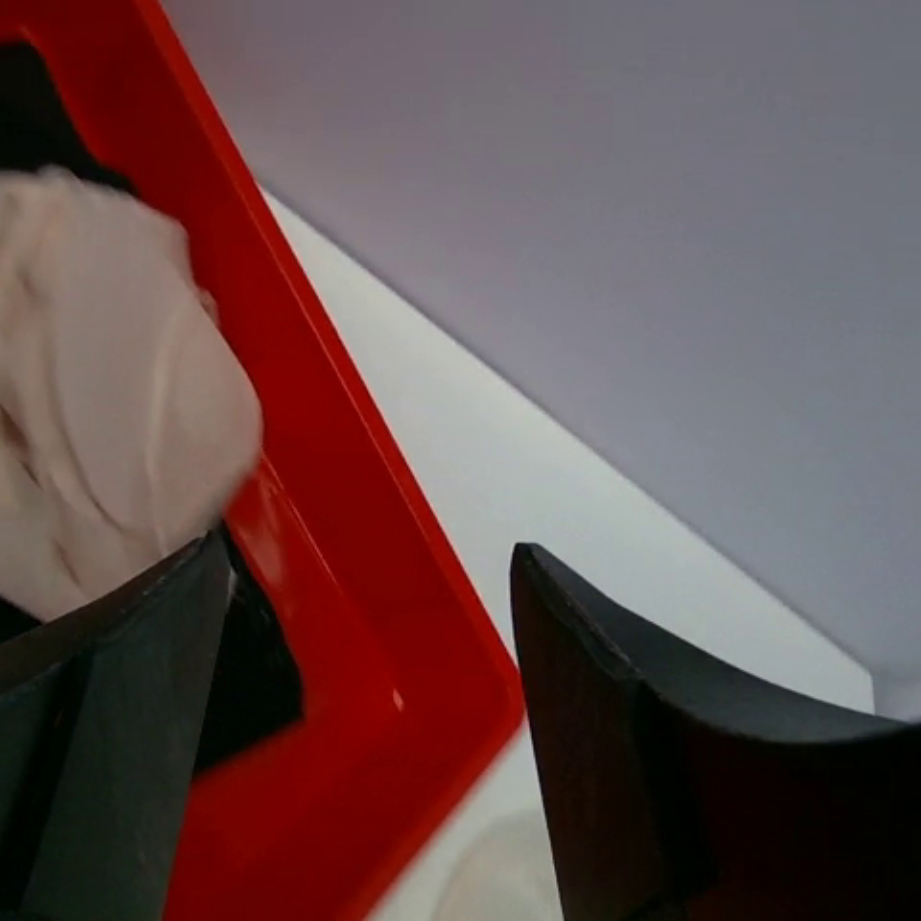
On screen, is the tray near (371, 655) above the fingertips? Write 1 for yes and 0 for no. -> 0
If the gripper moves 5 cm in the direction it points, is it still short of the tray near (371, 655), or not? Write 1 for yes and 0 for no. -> 1
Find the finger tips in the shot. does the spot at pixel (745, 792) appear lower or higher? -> lower
